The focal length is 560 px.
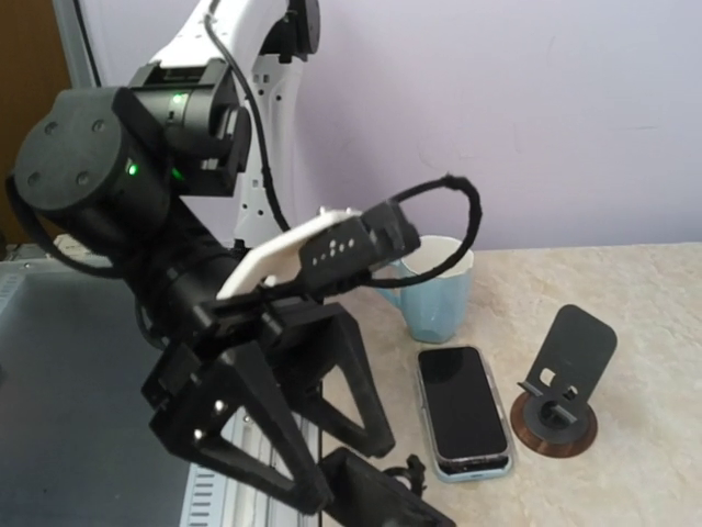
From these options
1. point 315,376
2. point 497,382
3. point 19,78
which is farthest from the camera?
point 19,78

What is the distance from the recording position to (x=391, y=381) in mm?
621

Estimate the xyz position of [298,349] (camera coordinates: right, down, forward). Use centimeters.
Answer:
(-2.7, 4.9, 31.6)

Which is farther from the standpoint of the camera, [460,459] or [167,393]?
[460,459]

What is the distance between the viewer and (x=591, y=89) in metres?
0.726

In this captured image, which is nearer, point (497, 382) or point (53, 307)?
point (497, 382)

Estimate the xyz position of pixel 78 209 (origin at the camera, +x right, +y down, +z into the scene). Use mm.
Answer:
(-113, -23, 223)

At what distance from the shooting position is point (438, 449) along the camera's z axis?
0.521 meters

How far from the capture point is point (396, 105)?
2.429 ft

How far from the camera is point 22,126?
131.6cm

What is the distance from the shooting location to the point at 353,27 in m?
0.678

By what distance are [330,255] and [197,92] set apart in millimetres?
148

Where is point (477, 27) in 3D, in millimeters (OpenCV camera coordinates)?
(170, -303, 679)

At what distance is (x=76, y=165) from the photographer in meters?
0.226

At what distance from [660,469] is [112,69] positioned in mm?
802

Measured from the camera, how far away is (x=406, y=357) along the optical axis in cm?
65.2

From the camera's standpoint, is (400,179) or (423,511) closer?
(423,511)

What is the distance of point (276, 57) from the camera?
1.700 feet

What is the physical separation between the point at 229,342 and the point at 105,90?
13.1 cm

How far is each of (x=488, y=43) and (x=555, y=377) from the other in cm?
43.4

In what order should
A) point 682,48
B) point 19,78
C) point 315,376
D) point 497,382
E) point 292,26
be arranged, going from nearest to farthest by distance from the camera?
point 315,376
point 292,26
point 497,382
point 682,48
point 19,78

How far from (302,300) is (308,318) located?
0.055 ft

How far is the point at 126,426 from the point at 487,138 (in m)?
0.597
